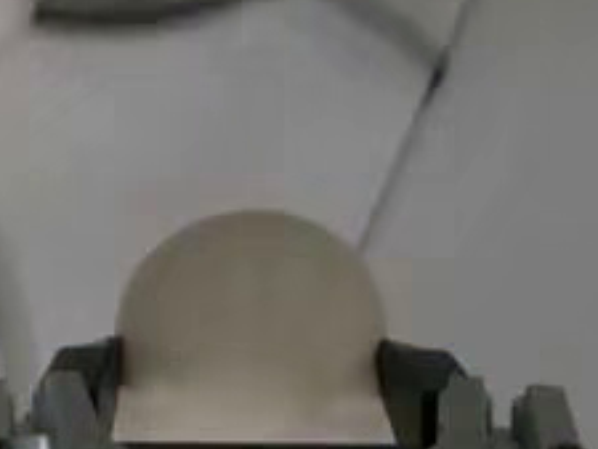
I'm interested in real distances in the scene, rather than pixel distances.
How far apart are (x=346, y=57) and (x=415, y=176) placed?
0.093 m

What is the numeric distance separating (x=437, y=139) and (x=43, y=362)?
0.964 feet

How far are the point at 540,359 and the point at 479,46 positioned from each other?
0.223 meters

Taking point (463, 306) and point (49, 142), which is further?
point (463, 306)

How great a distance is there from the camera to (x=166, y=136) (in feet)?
1.770

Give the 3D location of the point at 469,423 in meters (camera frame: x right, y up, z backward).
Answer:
(0.033, -0.039, -0.180)

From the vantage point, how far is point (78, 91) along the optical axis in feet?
1.668

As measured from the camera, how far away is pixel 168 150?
0.541 metres

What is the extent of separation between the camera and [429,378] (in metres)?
0.211

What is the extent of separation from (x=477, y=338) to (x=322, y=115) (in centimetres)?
18.5

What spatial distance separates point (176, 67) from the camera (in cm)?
53.5

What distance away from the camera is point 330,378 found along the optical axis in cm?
22.5

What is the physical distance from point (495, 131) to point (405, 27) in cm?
9.5

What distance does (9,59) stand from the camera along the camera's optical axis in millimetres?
488

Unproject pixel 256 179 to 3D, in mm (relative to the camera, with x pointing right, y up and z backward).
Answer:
(-29, 30, -574)

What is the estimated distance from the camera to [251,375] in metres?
0.221

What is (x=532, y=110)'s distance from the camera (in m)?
0.618

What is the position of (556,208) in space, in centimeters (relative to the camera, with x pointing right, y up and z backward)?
(18.0, 1.3, -63.8)

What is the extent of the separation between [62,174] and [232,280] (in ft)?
1.021
